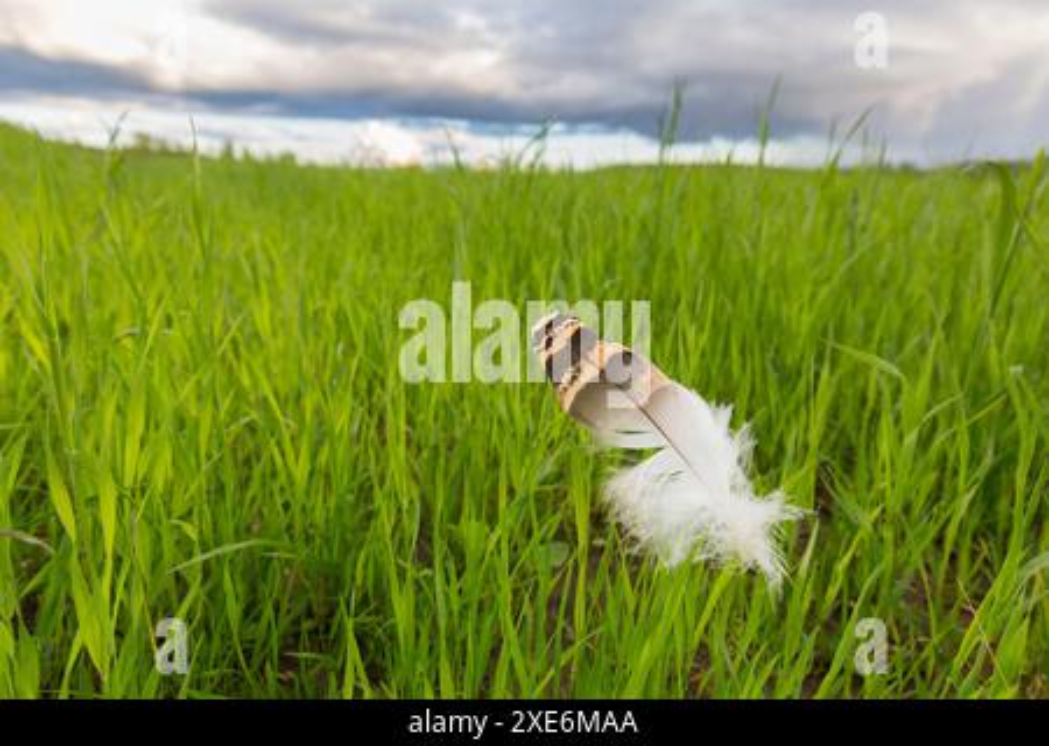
Estimate the real-world distance between the feather quill shaft at (681,462) and the point at (189,497). Give it in mm. Answer in a sentence.
Answer: The distance separating the feather quill shaft at (681,462) and the point at (189,497) is roughly 136 millimetres.
ok so the feather quill shaft and the point at (1010,339), which one is further away from the camera in this shot
Answer in a sentence.
Answer: Between the feather quill shaft and the point at (1010,339), the greater distance from the camera belongs to the point at (1010,339).
Looking at this photo, is the point at (896,315) farther from the camera than the point at (607,460)? True or false?
Answer: True
Give the depth of the point at (189,497) relative to the camera. Give it in mm. Answer in a sentence.
Answer: In camera coordinates, the point at (189,497) has a depth of 380 millimetres.
